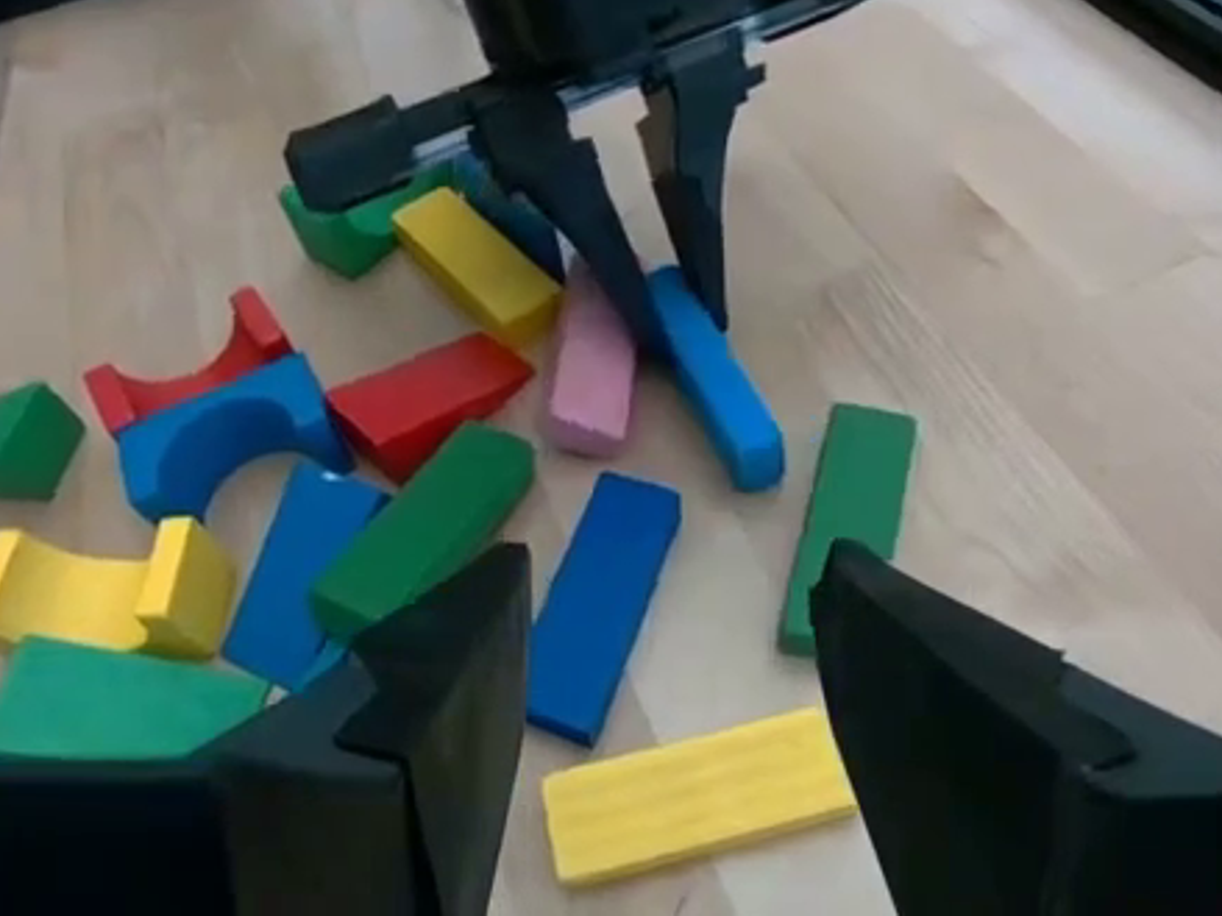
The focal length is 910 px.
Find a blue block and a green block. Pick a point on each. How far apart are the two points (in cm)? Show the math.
Blue block: at (602, 591), depth ≈ 24.1 cm
Green block: at (867, 444), depth ≈ 25.6 cm
Gap in the image plane ≈ 8.5 cm
Depth gap = 25.6 - 24.1 = 1.5 cm
Total distance = sqrt(gap in the image plane^2 + depth gap^2) = sqrt(8.5^2 + 1.5^2) = 8.6 cm
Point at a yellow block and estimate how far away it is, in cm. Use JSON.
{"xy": [658, 806], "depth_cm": 20.7}
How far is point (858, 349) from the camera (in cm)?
29.3
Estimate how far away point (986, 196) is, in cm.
32.6
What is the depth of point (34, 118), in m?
0.43
